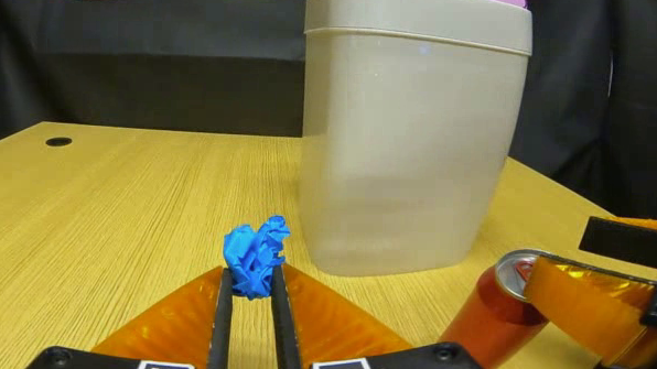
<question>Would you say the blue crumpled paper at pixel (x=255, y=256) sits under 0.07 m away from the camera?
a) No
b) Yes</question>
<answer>a</answer>
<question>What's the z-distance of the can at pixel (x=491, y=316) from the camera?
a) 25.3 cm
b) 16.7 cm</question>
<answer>b</answer>
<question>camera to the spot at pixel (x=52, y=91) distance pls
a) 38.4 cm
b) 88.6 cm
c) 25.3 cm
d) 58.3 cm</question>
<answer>d</answer>
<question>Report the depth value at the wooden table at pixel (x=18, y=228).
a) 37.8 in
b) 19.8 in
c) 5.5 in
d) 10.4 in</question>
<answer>d</answer>
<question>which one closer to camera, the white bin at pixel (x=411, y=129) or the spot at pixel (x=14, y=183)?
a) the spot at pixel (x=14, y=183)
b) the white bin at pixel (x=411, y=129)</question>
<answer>b</answer>
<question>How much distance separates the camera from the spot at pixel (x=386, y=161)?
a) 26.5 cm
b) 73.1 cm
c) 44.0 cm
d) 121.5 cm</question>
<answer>a</answer>
